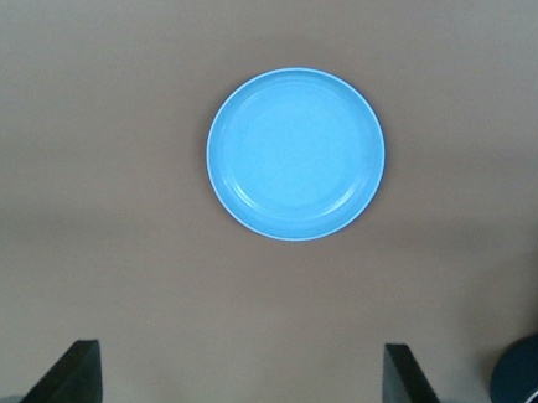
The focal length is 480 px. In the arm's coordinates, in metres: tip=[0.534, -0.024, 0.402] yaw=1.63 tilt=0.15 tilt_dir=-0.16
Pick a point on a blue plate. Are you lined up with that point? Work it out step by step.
Blue plate: at (295, 148)
Where the gripper would land: (276, 143)
Error right in the image ≈ 0.023 m
Error up in the image ≈ -0.006 m
Image right, in the arm's axes = (cos(yaw), sin(yaw)) = (cos(1.63), sin(1.63)) = (-0.059, 0.998)
Image up, in the arm's axes = (-sin(yaw), cos(yaw)) = (-0.998, -0.059)
Move = error right × image right + error up × image up = 0.023 × (-0.059, 0.998) + (-0.006) × (-0.998, -0.059) = (0.005, 0.023) m
New position = tip + move = (0.534, -0.024) + (0.005, 0.023) = (0.539, -0.001) m
Distance to move = √(0.005² + 0.023²) = 0.024 m
Lined up (within 0.02 m)? 0.024 ≥ 0.02, so no
